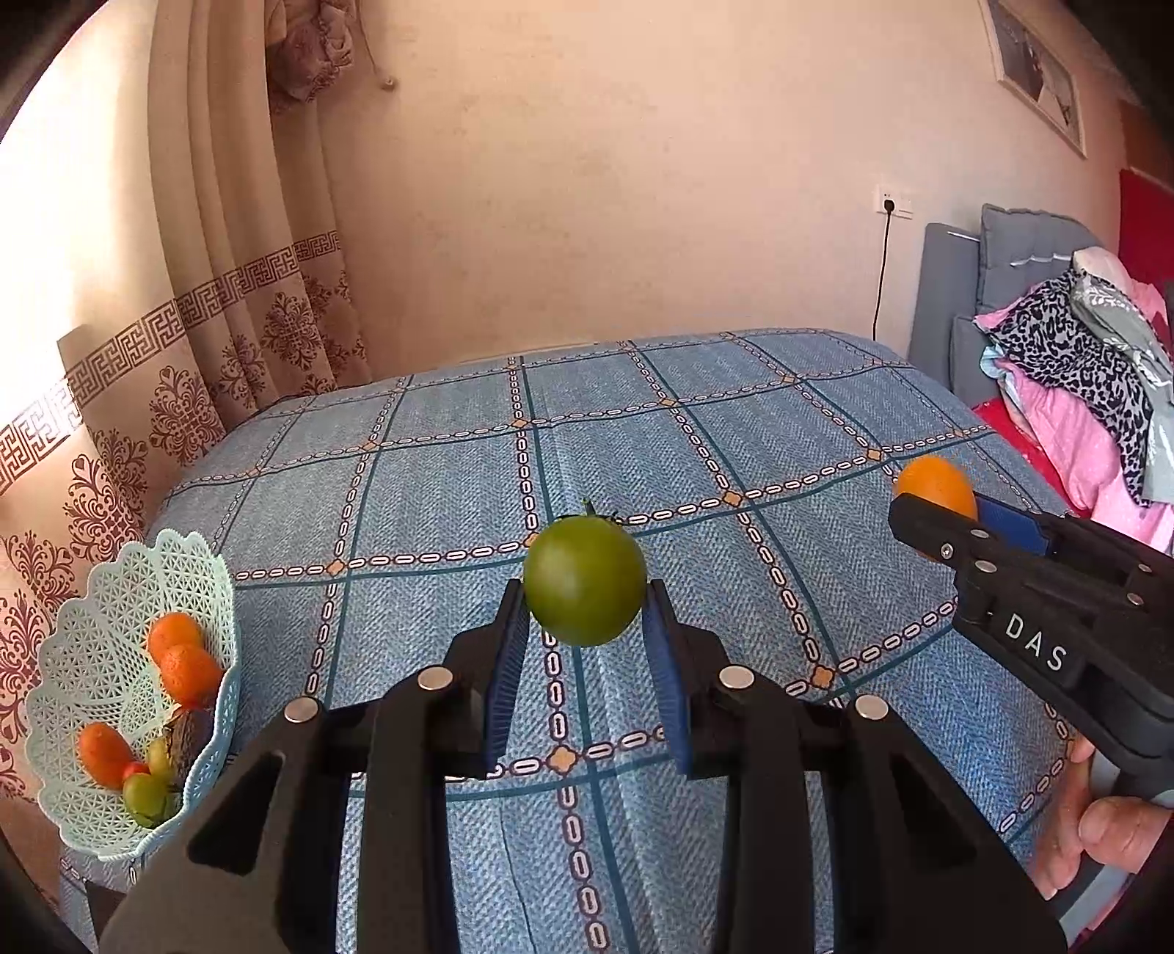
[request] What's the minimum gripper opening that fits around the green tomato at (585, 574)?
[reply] 1.2in
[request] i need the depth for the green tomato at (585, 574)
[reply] 4.0in, roughly.
